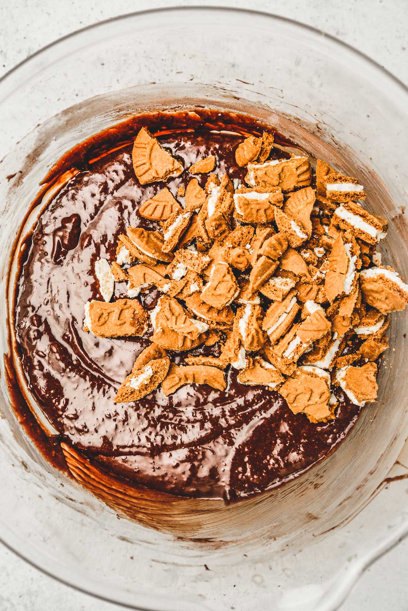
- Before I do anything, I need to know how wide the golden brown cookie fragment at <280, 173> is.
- Roughly 1.6 centimetres.
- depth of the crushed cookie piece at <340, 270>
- 19.0 centimetres or so.
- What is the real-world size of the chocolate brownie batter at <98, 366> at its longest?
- Estimated 19.9 centimetres.
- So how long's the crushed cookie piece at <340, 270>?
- Estimated 3.1 centimetres.
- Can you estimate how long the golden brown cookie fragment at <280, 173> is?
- I'd guess 3.3 centimetres.
